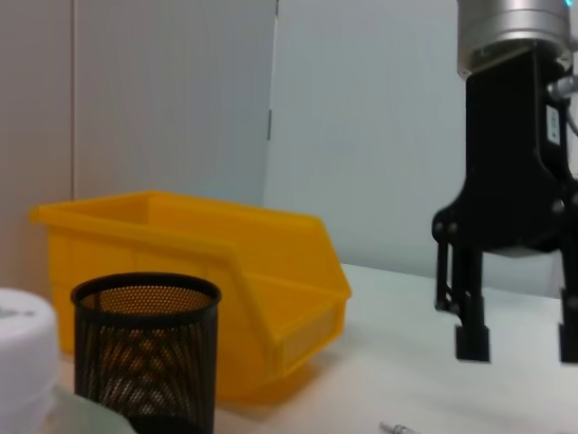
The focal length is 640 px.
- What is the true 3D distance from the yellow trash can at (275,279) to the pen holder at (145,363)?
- Straight line: 23 cm.
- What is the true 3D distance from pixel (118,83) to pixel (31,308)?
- Straight line: 53 cm.
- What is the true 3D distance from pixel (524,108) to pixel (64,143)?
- Straight line: 38 cm.
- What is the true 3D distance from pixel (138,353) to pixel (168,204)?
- Straight line: 29 cm.
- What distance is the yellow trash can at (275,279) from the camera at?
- Maybe 56 cm.
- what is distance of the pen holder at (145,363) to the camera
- 34 cm or so.
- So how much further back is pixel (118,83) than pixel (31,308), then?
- That's about 50 cm.
